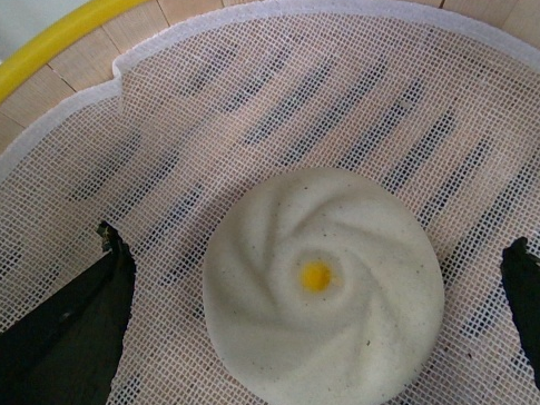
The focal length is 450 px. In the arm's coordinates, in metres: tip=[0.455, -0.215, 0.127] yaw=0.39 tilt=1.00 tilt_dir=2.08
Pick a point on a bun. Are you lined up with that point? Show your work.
Bun: at (322, 288)
Spot straight below the gripper: (312, 261)
Offset right in the picture ~ 0.003 m
Offset up in the picture ~ -0.009 m
Picture right, in the arm's axes = (cos(yaw), sin(yaw)) = (cos(0.39), sin(0.39)) = (0.925, 0.380)
Picture up, in the arm's axes = (-sin(yaw), cos(yaw)) = (-0.380, 0.925)
Move = offset right * picture right + offset up * picture up = 0.003 * (0.925, 0.380) + (-0.009) * (-0.380, 0.925) = (0.006, -0.007) m
New position = tip + move = (0.455, -0.215) + (0.006, -0.007) = (0.461, -0.222) m
Length of the move = sqrt(0.006**2 + (-0.007)**2) = 0.009 m
Lined up (within 0.02 m)? 0.009 < 0.02, so yes
